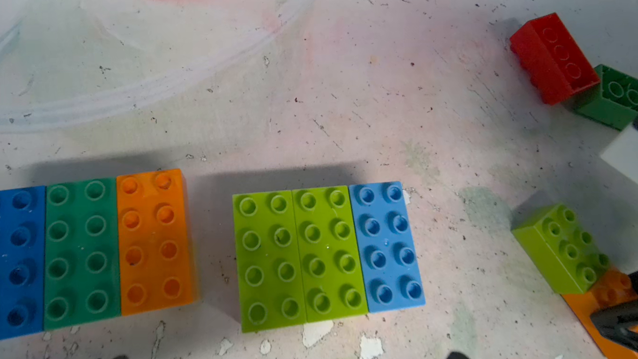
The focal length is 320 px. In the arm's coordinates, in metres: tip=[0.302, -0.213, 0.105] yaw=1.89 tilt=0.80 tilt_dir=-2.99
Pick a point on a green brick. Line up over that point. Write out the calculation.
Green brick: pixel (618, 96)
Where the gripper would land: (267, 333)
Gap right in the image ≈ 0.270 m
Gap up in the image ≈ 0.150 m
Image right, in the arm's axes = (cos(yaw), sin(yaw)) = (cos(1.89), sin(1.89)) = (-0.314, 0.949)
Image up, in the arm's axes = (-sin(yaw), cos(yaw)) = (-0.949, -0.314)
Move = gap right × image right + gap up × image up = 0.270 × (-0.314, 0.949) + 0.150 × (-0.949, -0.314) = (-0.227, 0.209) m
Goal = tip + move = (0.302, -0.213) + (-0.227, 0.209) = (0.075, -0.004) m
Distance to move = √((-0.227)² + 0.209²) = 0.309 m
Lined up already (within 0.02 m)? 0.309 ≥ 0.02, so no
